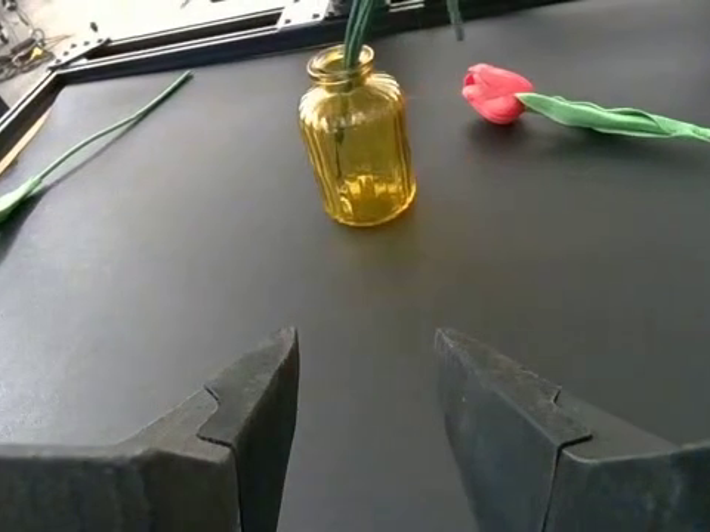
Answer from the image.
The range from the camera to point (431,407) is 8.7 in.
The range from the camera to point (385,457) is 8.2 in.
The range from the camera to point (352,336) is 9.9 in.
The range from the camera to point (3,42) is 138.1 in.
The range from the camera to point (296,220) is 12.5 in.
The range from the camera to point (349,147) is 10.3 in.
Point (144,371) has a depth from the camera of 10.3 in.
